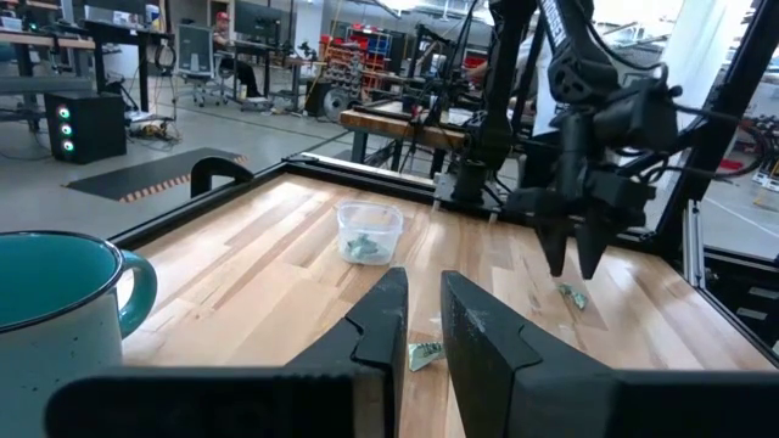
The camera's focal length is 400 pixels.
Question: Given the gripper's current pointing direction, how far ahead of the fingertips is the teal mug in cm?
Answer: 8.2 centimeters

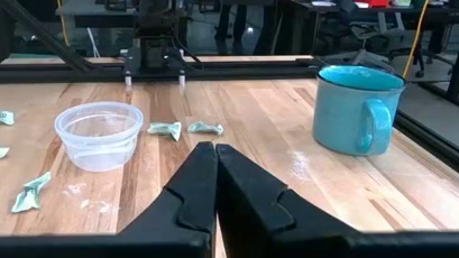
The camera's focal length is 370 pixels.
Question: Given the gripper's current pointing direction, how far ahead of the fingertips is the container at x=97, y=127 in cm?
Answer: 35.8 centimeters

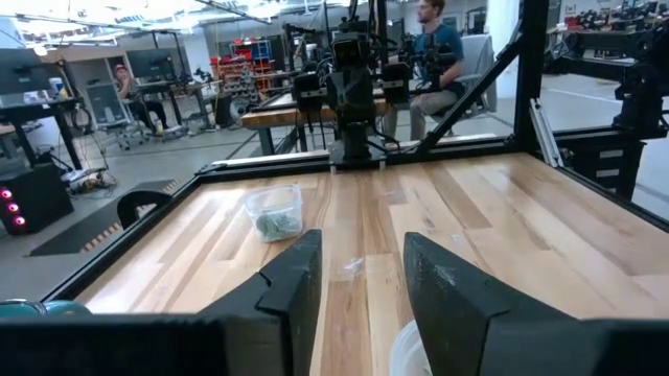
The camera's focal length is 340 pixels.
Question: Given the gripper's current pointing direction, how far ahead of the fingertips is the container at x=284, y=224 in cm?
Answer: 34.8 centimeters

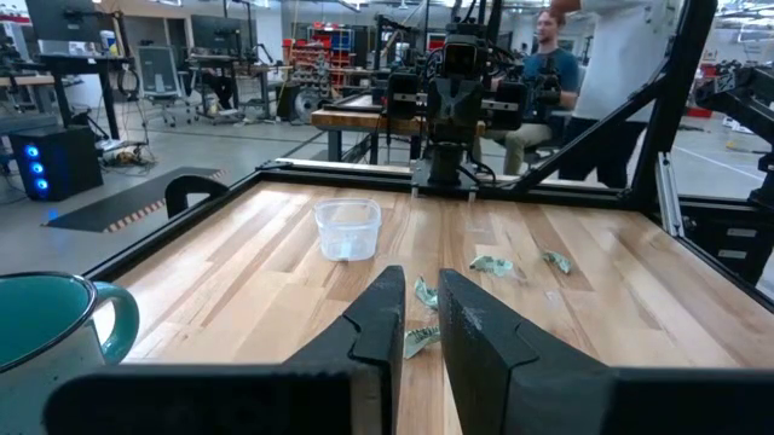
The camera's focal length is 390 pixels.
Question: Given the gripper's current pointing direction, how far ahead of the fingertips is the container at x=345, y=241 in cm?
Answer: 35.5 centimeters

